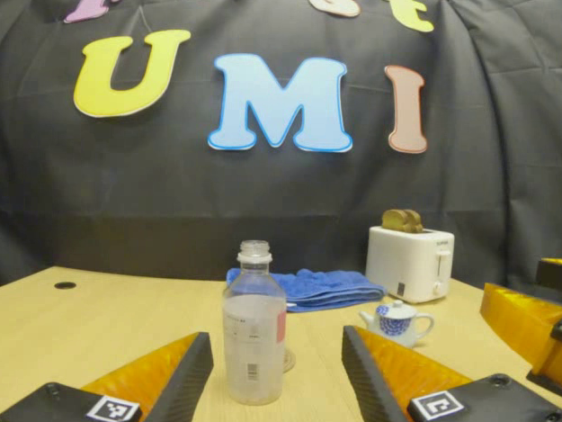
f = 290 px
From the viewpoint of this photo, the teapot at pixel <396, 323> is 0.35 metres away.
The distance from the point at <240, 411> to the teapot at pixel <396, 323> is 0.25 metres.
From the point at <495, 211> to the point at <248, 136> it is 0.82 metres.
